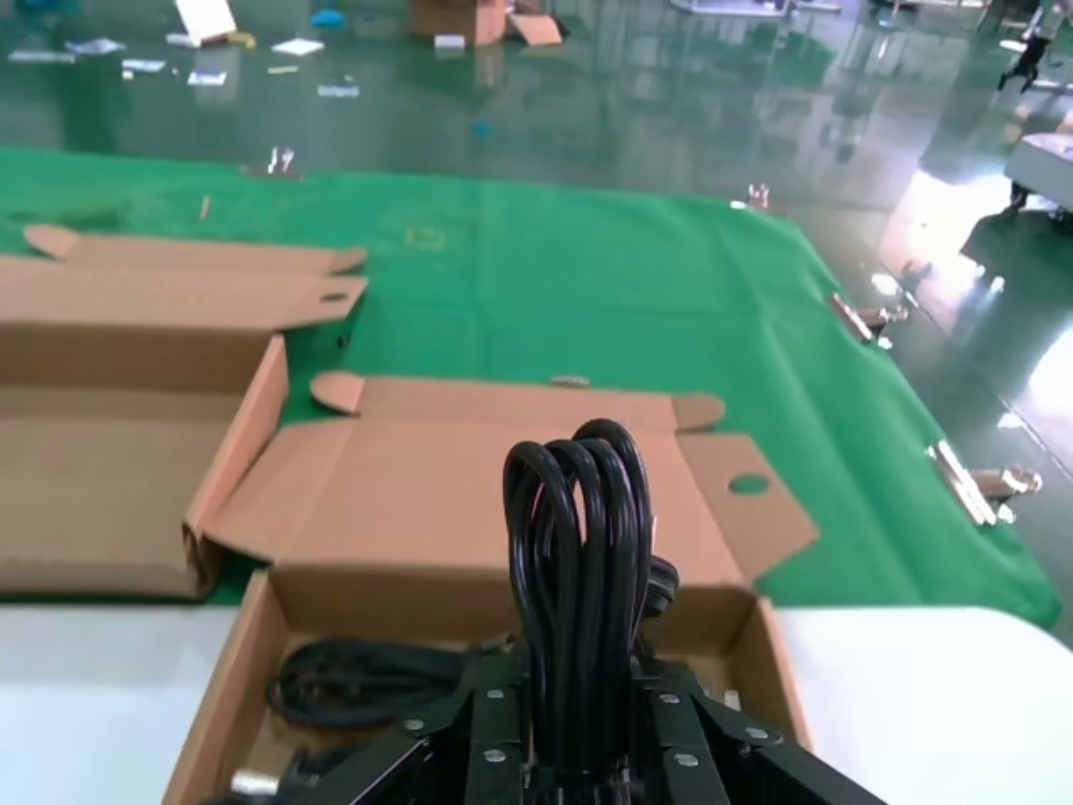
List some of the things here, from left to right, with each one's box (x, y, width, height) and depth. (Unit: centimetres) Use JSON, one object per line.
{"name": "green cloth", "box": [0, 151, 1060, 475], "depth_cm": 64.0}
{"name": "open cardboard box", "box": [0, 226, 367, 371], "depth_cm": 47.2}
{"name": "open cardboard box", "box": [164, 372, 651, 433], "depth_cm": 35.8}
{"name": "white paper sheet", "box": [272, 39, 52, 18], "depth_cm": 377.4}
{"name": "metal clip", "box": [927, 439, 116, 88], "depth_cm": 49.1}

